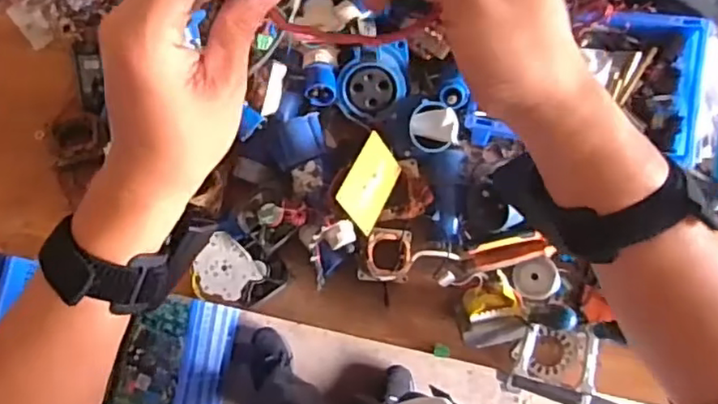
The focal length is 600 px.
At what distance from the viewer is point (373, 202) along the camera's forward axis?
0.819 meters

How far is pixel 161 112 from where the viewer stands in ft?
0.900

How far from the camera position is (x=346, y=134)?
93.1cm

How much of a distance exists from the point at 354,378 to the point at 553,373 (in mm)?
771

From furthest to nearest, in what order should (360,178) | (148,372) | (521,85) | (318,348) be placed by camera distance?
(318,348) > (148,372) > (360,178) > (521,85)

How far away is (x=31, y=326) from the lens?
30.5cm

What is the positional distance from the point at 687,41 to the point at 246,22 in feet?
2.615

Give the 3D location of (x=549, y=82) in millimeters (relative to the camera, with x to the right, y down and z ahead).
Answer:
(84, -53, 266)

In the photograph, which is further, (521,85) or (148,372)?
(148,372)

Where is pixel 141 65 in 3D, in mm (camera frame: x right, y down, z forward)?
(-94, -59, 262)

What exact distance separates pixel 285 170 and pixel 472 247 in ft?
0.957

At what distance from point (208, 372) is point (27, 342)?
1.120 meters

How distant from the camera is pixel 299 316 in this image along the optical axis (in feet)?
2.935

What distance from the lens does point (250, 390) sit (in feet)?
4.966

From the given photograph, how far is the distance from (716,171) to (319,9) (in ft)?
2.094

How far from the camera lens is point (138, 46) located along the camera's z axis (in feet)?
0.849

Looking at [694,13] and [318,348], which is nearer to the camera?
[694,13]

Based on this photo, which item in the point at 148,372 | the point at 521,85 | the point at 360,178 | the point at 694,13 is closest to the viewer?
the point at 521,85

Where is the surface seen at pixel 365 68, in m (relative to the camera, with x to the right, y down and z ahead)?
(0.010, -0.186, 0.841)

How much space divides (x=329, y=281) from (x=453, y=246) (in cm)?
18.7

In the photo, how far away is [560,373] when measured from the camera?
2.779 feet

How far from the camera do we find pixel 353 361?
5.073 ft

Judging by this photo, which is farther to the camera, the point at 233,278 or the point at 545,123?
the point at 233,278
